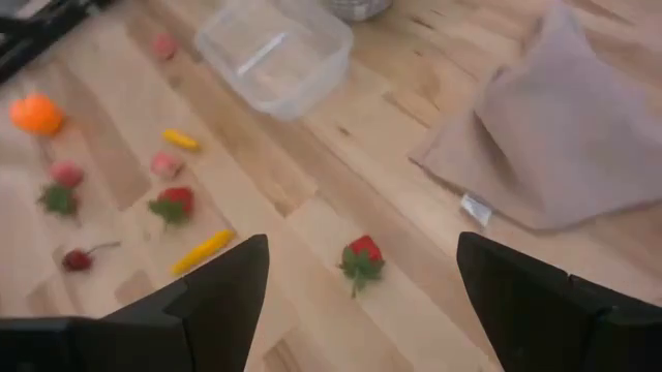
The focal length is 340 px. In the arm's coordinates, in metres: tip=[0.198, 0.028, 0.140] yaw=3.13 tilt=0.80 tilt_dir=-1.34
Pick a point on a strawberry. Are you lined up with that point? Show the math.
Strawberry: at (362, 255)
Where the gripper would land if lowered vertically: (401, 298)
Gap right in the image ≈ -0.025 m
Gap up in the image ≈ 0.031 m
Image right, in the arm's axes = (cos(yaw), sin(yaw)) = (cos(3.13), sin(3.13)) = (-1.000, 0.012)
Image up, in the arm's axes = (-sin(yaw), cos(yaw)) = (-0.012, -1.000)
Move = gap right · image right + gap up · image up = -0.025 · (-1.000, 0.012) + 0.031 · (-0.012, -1.000) = (0.025, -0.031) m
Goal = tip + move = (0.198, 0.028) + (0.025, -0.031) = (0.223, -0.003) m
Distance to move = √(0.025² + (-0.031)²) = 0.040 m
Lined up (within 0.02 m)? 0.040 ≥ 0.02, so no
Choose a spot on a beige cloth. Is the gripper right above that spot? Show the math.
Beige cloth: at (548, 134)
Where the gripper would land if lowered vertically: (401, 298)
Gap right in the image ≈ 0.117 m
Gap up in the image ≈ 0.105 m
Image right, in the arm's axes = (cos(yaw), sin(yaw)) = (cos(3.13), sin(3.13)) = (-1.000, 0.012)
Image up, in the arm's axes = (-sin(yaw), cos(yaw)) = (-0.012, -1.000)
Move = gap right · image right + gap up · image up = 0.117 · (-1.000, 0.012) + 0.105 · (-0.012, -1.000) = (-0.118, -0.104) m
Goal = tip + move = (0.198, 0.028) + (-0.118, -0.104) = (0.080, -0.076) m
Distance to move = √((-0.118)² + (-0.104)²) = 0.157 m
Lined up (within 0.02 m)? 0.157 ≥ 0.02, so no
